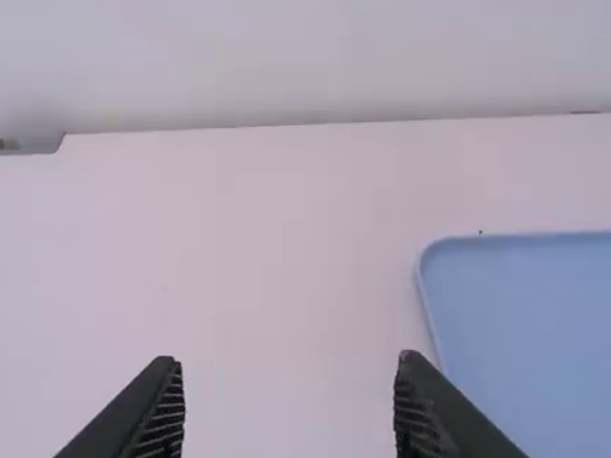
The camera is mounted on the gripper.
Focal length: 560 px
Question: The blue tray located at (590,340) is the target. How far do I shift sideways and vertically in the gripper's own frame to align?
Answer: right by 199 millimetres, down by 181 millimetres

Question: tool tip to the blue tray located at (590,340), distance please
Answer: 342 millimetres

